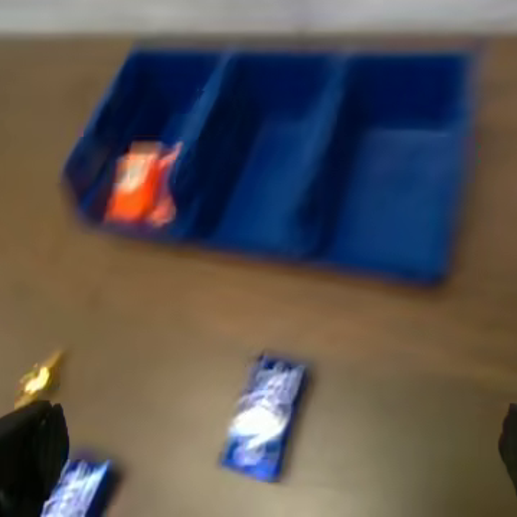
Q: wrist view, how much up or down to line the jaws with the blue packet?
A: Down 16.0 cm
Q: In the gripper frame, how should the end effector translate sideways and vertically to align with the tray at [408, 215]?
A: Right 9.0 cm and down 7.2 cm
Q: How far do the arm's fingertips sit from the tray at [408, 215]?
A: About 30.1 cm
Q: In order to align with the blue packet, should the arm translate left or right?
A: Left
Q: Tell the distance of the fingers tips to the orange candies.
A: About 35.0 cm
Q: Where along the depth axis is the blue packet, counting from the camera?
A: About 30.6 cm
